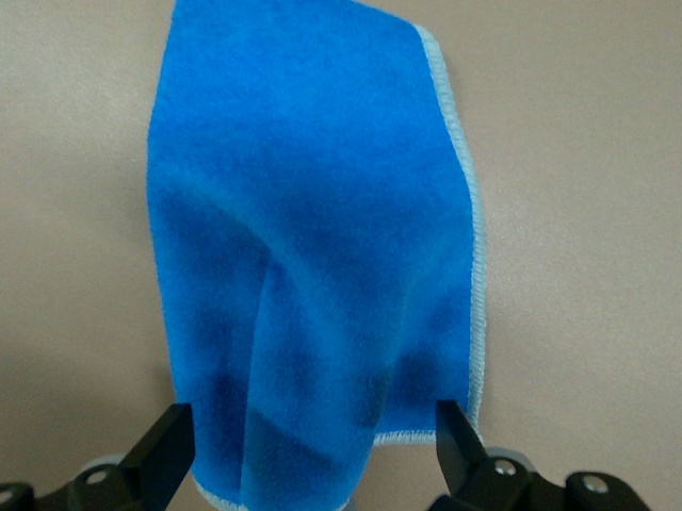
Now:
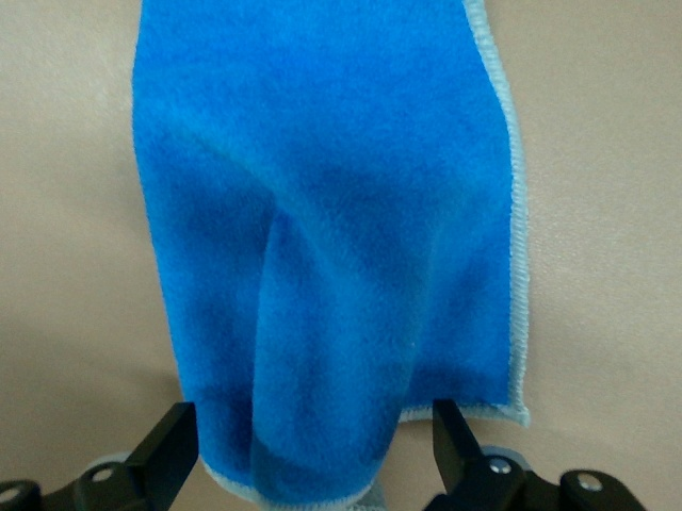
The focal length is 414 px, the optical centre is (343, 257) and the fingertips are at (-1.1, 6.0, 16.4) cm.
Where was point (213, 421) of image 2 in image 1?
[207, 444]
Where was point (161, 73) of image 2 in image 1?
[175, 139]
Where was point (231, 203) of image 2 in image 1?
[231, 251]
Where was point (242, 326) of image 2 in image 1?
[236, 358]
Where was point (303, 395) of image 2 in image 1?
[291, 424]
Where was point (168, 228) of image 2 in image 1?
[175, 272]
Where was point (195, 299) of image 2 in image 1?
[195, 335]
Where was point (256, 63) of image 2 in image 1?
[258, 132]
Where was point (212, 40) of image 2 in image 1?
[220, 110]
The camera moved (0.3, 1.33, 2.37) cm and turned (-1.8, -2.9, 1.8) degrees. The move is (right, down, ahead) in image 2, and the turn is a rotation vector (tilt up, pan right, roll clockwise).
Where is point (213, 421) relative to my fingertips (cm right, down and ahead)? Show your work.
Match in image 1: (207, 444)
Lens distortion: small
Corrected for the turn = (207, 444) rotated by (1.8, 2.9, -1.8) degrees = (237, 430)
Shift in x = 237 - 213 = 24 px
Pixels from centre = 237 - 343 = -106 px
Depth = (focal length * move right - pixels from centre * move ahead) / shift = (414 * 0.3 - (-106) * 2.37) / 24 = (124.2 - (-251.22)) / 24 = 375.42 / 24 = 15.6 cm
Right of the camera = (x - centre x) * depth / focal length = (213 - 343) * 15.6 / 414 = -4.9 cm
Down from the camera = (y - centre y) * depth / focal length = (421 - 257) * 15.6 / 414 = 6.2 cm
Offset = (right, down, depth) - fingertips = (-4.9, 6.2, 15.6) - (-1.1, 6.0, 16.4) = (-3.8, 0.2, -0.8) cm
If I closed now, would that point be between the fingertips? maybe
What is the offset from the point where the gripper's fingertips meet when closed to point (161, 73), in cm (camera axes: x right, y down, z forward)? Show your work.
Match in image 1: (175, 139)
Lens distortion: small
Corrected for the turn = (175, 139) rotated by (1.8, 2.9, -1.8) degrees = (194, 132)
Shift in y = 132 - 73 = 59 px
Pixels from centre = 132 - 257 = -125 px
Depth = (focal length * move down - pixels from centre * move ahead) / shift = (414 * 1.33 - (-125) * 2.37) / 59 = (550.62 - (-296.25)) / 59 = 846.87 / 59 = 14.4 cm
Right of the camera = (x - centre x) * depth / focal length = (161 - 343) * 14.4 / 414 = -6.3 cm
Down from the camera = (y - centre y) * depth / focal length = (73 - 257) * 14.4 / 414 = -6.4 cm
Offset = (right, down, depth) - fingertips = (-6.3, -6.4, 14.4) - (-1.1, 6.0, 16.4) = (-5.2, -12.4, -2.0) cm
If I closed now, would that point be between the fingertips? no
